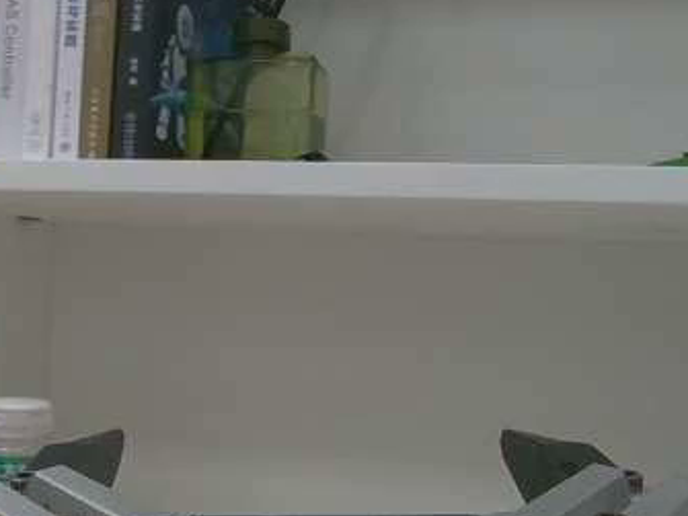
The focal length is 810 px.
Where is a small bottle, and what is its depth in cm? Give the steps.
Position in the image: (257, 105)
Edge pixels: (192, 88), (327, 88)
Apparent size = 327 - 192 = 135 px
Actual size ~ 9.2 cm
Distance from the camera = focal length * actual size / apparent size = 810 * 9.2 / 135 = 55.2 cm
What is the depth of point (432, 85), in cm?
64.3
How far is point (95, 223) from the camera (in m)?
0.687
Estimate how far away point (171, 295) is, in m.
0.684
